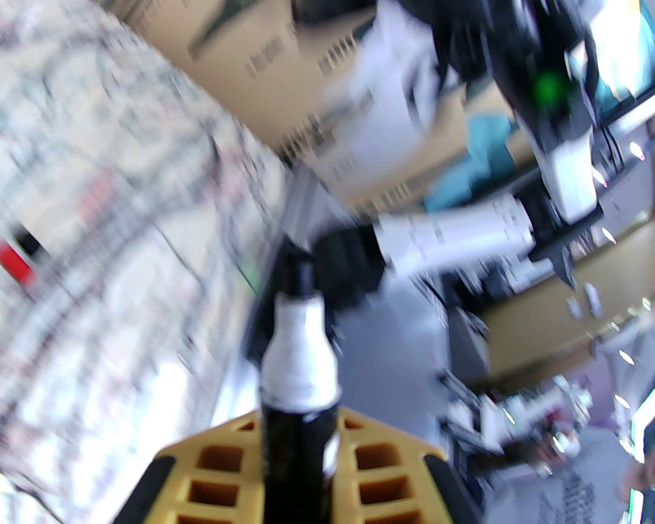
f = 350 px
> How far does the black pen at pixel [299, 354] lie from the point of view of this shot? Give it in cm.
Estimated at 5.1cm.
> What's the depth of the spot at pixel [546, 248] in this frame? Give it in cm.
33.2cm, roughly.
> Tell me: the spot at pixel [489, 381] or the spot at pixel [460, 144], which is nearer the camera?
The spot at pixel [460, 144], by the look of it.
> what depth is the spot at pixel [305, 72] at
Give it in cm.
Roughly 52.2cm.
